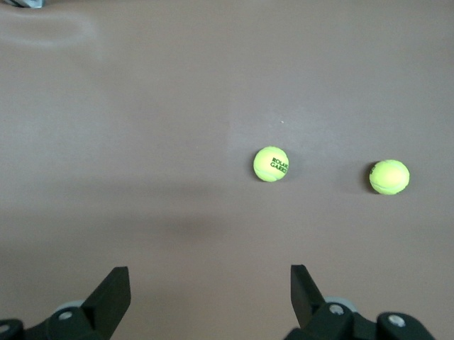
Query: What's the left-right, up-down, front-back correction to get the jaws on the printed ball near (271, 163)? In centimetres, please. Don't use digits.
Result: right by nine centimetres, up by three centimetres, forward by thirty-five centimetres
